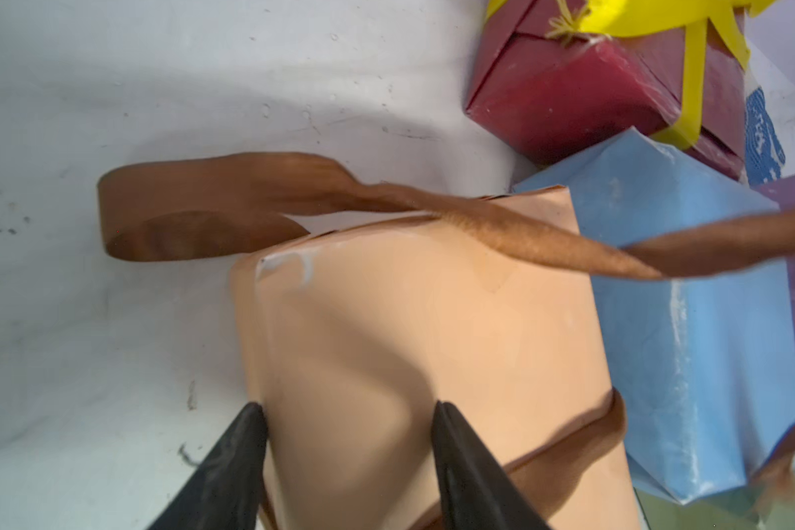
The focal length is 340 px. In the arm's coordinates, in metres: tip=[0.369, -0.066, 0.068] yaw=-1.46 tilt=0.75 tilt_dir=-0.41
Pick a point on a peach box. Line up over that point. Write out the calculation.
Peach box: pixel (400, 310)
Spot straight below the gripper: (354, 422)
Gap right in the picture ≈ 0.008 m
Gap up in the picture ≈ 0.029 m
Picture right, in the arm's axes = (cos(yaw), sin(yaw)) = (cos(-1.46), sin(-1.46)) = (0.111, -0.994)
Picture up, in the arm's axes = (-sin(yaw), cos(yaw)) = (0.994, 0.111)
Move = gap right × picture right + gap up × picture up = 0.008 × (0.111, -0.994) + 0.029 × (0.994, 0.111) = (0.030, -0.005) m
Goal = tip + move = (0.369, -0.066) + (0.030, -0.005) = (0.399, -0.071) m
Length of the move = √(0.030² + (-0.005)²) = 0.030 m
Lined up to begin with (within 0.02 m)? 0.030 ≥ 0.02, so no
